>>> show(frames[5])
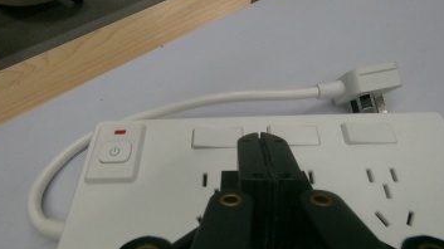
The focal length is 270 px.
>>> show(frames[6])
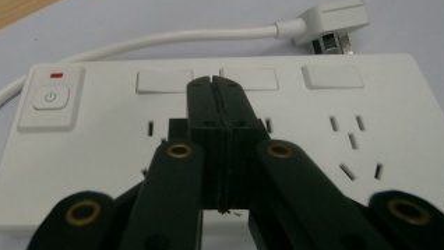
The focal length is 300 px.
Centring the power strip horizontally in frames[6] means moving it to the left.
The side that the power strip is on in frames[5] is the right.
